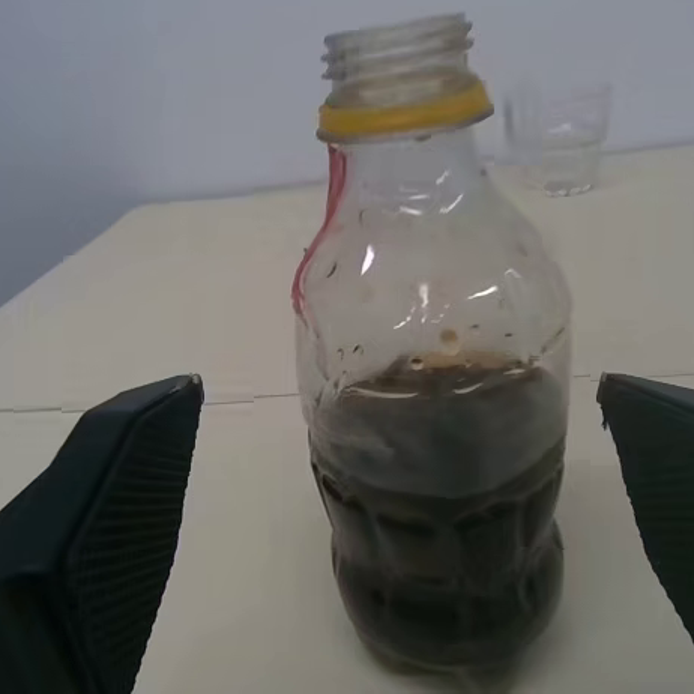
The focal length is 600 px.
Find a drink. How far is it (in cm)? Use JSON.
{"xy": [437, 476], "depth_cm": 12.7}
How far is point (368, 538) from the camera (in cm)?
14.4
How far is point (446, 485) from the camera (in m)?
0.128
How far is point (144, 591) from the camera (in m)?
0.074
